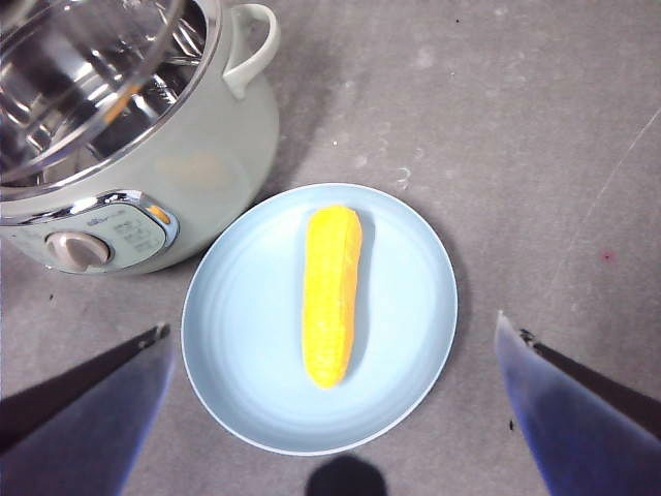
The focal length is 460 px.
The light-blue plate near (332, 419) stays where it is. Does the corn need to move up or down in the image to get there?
Down

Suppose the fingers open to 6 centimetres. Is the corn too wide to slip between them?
No

